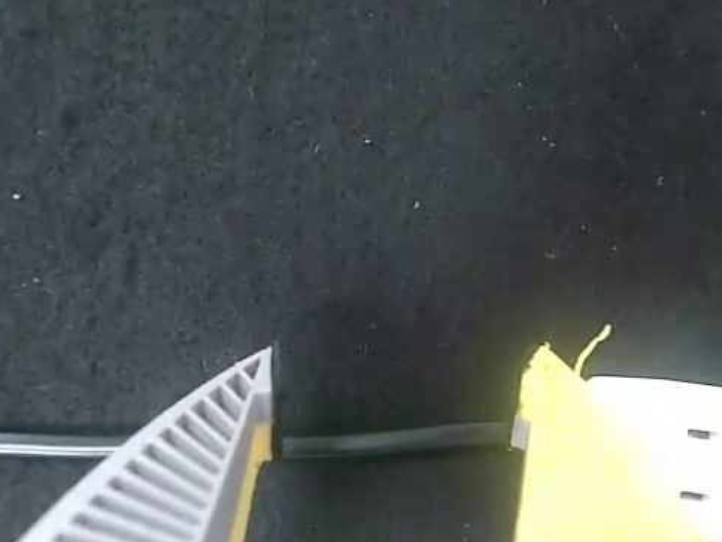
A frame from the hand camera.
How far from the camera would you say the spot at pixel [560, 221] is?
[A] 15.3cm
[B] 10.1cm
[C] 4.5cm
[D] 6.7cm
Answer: A
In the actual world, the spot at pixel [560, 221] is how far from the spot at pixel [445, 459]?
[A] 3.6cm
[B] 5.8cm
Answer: B
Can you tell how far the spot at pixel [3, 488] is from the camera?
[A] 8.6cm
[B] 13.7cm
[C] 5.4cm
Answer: B
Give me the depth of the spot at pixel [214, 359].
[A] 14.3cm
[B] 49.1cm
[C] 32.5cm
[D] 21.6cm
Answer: A
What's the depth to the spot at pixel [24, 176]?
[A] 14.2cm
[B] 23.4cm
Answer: A
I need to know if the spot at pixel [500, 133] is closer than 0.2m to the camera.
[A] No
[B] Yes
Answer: B
